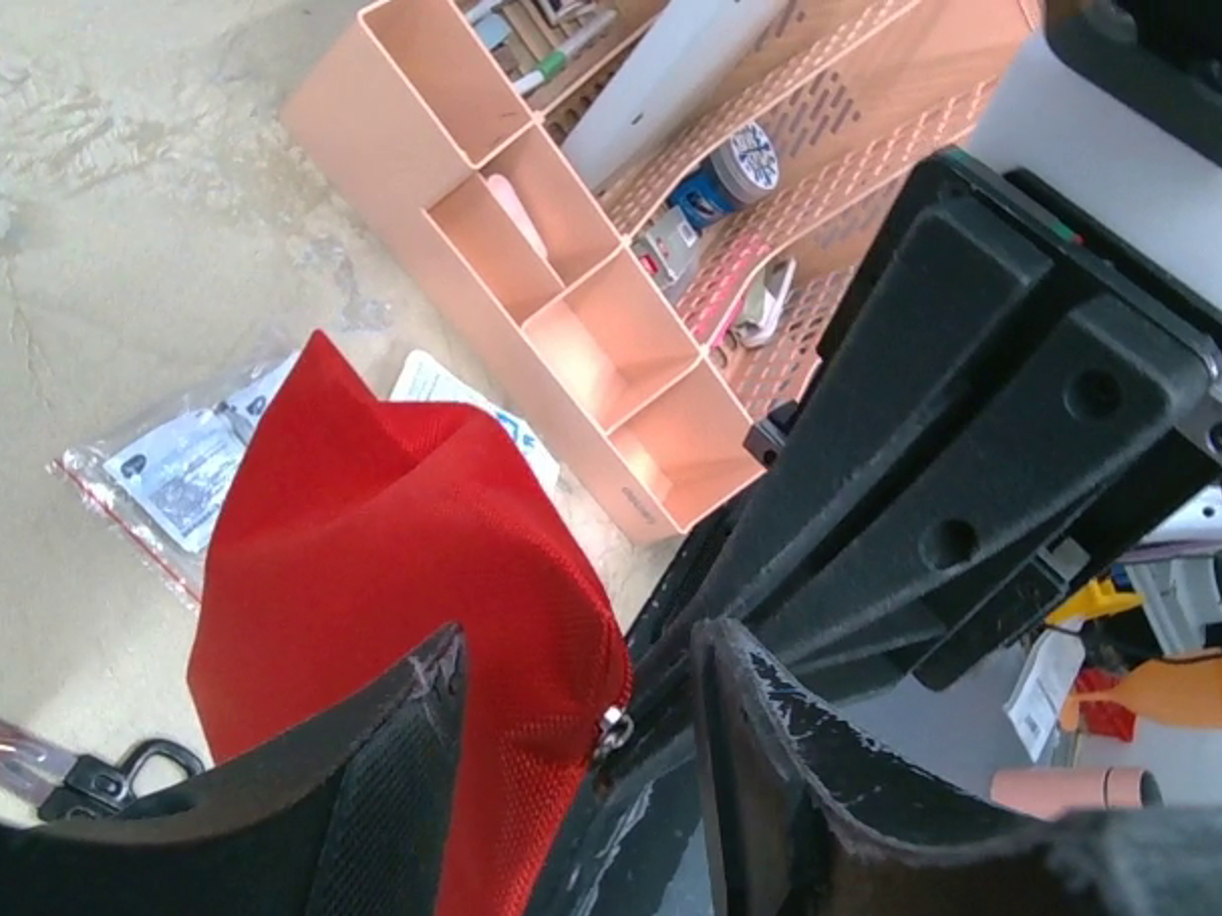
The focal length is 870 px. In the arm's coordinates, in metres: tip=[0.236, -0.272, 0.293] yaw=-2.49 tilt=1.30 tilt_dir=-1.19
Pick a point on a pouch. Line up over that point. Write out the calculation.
Pouch: at (379, 544)
Going straight down, the gripper lands at: (545, 648)
Error right in the image ≈ -0.013 m
Error up in the image ≈ 0.025 m
Image right, in the arm's axes = (cos(yaw), sin(yaw)) = (cos(-2.49), sin(-2.49)) = (-0.795, -0.606)
Image up, in the arm's axes = (-sin(yaw), cos(yaw)) = (0.606, -0.795)
Move = error right × image right + error up × image up = -0.013 × (-0.795, -0.606) + 0.025 × (0.606, -0.795) = (0.025, -0.012) m
Goal = tip + move = (0.236, -0.272) + (0.025, -0.012) = (0.261, -0.284) m
Length of the move = √(0.025² + (-0.012)²) = 0.028 m
Lined up already (within 0.02 m)? 0.028 ≥ 0.02, so no
